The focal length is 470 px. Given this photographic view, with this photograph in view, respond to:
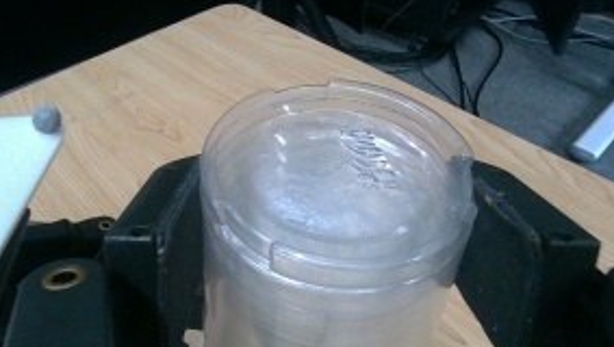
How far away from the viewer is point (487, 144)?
39.0cm

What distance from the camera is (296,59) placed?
470mm

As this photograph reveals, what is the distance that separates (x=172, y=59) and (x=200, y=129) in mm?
115

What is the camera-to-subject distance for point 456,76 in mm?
1587

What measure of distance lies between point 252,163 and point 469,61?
67.08 inches

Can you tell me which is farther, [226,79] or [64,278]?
[226,79]

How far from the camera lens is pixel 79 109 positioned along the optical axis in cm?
39.7

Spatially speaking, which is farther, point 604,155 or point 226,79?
point 604,155

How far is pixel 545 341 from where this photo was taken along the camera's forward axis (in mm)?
77

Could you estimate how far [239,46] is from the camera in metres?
0.48

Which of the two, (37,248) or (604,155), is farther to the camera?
(604,155)

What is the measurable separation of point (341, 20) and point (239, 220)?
149.1 cm

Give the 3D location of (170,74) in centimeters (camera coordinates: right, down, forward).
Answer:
(-13.0, -9.4, 44.2)

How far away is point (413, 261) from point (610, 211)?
0.33 m

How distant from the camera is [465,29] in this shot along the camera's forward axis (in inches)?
66.77

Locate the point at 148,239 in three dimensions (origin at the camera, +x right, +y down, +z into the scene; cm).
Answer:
(-2.4, 1.0, 6.9)

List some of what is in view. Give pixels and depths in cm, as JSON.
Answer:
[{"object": "top cup", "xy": [337, 204], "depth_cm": 8.6}]

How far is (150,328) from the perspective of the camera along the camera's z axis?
72mm
